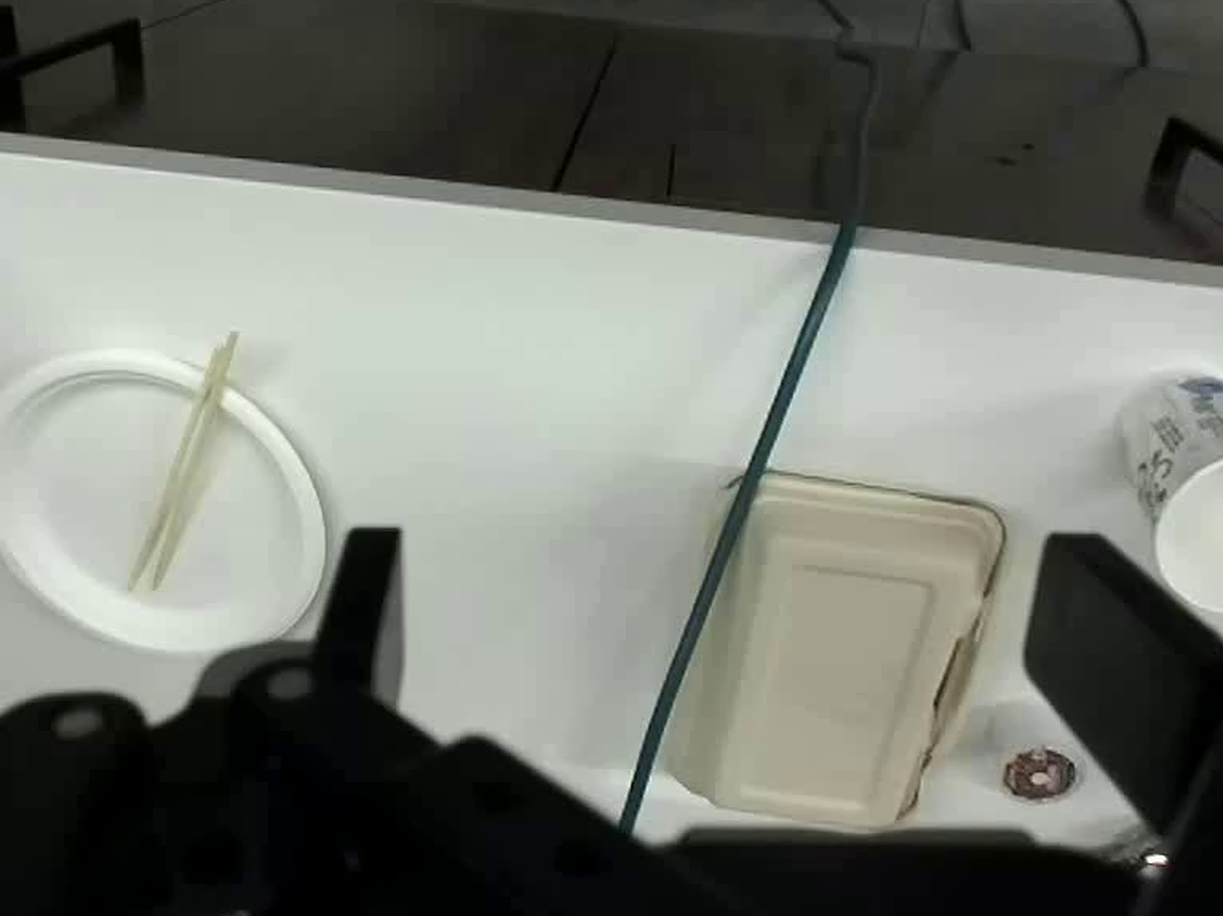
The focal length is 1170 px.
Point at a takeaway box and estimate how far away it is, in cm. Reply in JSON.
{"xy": [837, 642], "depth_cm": 62.3}
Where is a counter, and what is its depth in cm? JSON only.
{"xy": [486, 356], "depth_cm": 65.7}
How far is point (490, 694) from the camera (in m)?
0.77
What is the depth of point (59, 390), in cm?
70.1
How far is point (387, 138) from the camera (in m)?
0.73
